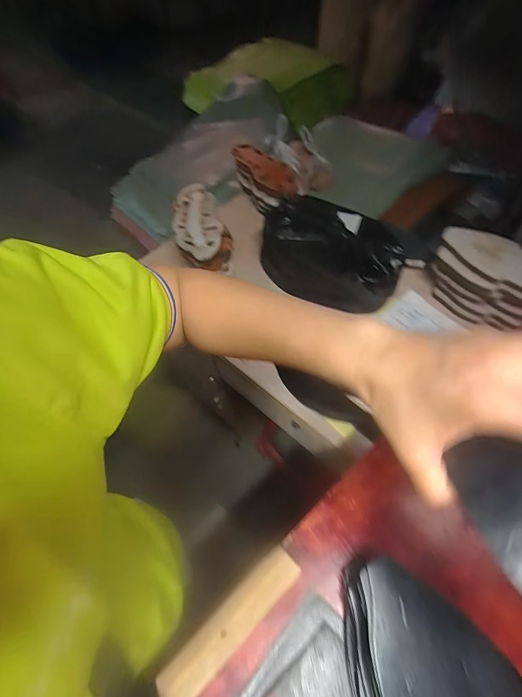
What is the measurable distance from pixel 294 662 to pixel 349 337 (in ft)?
0.969

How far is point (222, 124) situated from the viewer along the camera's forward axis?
1726 millimetres

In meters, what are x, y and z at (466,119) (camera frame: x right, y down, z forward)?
(0.853, -0.949, 1.424)

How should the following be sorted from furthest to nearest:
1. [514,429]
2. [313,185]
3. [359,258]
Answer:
[313,185] > [359,258] > [514,429]

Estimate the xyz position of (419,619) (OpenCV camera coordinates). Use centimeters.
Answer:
(13.3, 22.8, 29.0)

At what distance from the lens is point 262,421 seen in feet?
4.418

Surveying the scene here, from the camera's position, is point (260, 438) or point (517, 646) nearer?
point (517, 646)

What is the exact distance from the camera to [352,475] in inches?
15.57

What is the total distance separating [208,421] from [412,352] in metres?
1.247

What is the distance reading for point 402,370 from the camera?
0.213 meters

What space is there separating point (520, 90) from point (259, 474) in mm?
1790

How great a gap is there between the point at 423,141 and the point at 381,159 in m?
0.267

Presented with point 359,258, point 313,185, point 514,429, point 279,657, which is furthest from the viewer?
point 313,185

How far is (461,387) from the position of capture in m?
0.187

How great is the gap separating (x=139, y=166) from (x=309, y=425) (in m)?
1.728

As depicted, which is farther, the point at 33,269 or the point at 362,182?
the point at 362,182

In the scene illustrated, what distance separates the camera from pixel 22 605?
158 mm

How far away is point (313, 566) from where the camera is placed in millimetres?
354

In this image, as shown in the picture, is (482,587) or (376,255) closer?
(482,587)

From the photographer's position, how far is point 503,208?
1630 mm

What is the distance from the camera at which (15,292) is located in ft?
0.578

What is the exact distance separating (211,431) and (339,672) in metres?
1.121

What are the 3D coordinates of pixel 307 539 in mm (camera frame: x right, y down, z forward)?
(50, 205, 369)
